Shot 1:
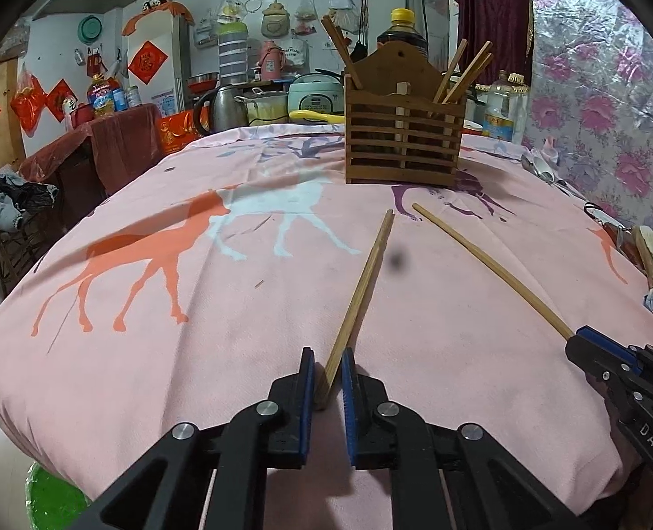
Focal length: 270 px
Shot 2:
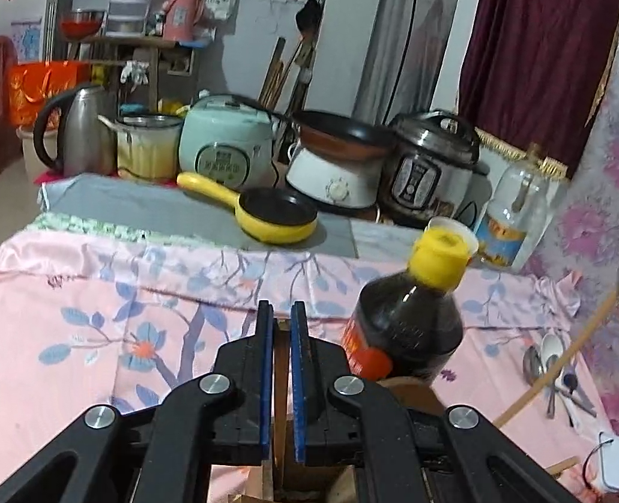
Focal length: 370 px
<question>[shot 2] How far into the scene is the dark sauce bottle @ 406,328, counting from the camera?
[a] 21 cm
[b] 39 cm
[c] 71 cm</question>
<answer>[a]</answer>
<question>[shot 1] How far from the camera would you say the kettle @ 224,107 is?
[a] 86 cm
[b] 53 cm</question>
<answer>[a]</answer>
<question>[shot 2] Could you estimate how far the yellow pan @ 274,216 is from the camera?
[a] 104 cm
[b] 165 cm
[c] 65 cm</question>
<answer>[c]</answer>
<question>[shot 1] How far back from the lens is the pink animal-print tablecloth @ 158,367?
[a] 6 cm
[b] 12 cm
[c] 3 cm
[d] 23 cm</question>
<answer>[b]</answer>
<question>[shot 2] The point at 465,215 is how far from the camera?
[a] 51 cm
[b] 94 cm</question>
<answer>[b]</answer>
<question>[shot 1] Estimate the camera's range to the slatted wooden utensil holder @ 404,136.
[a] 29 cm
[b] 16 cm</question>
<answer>[a]</answer>
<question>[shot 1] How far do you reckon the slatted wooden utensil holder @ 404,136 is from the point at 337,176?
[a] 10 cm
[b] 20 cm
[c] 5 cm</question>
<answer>[a]</answer>
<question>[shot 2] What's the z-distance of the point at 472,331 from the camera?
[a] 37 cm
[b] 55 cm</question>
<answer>[b]</answer>
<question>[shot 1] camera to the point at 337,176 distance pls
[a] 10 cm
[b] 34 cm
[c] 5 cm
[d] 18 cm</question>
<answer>[b]</answer>
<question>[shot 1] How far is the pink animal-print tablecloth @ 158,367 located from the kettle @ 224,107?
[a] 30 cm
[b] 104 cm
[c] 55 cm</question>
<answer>[b]</answer>
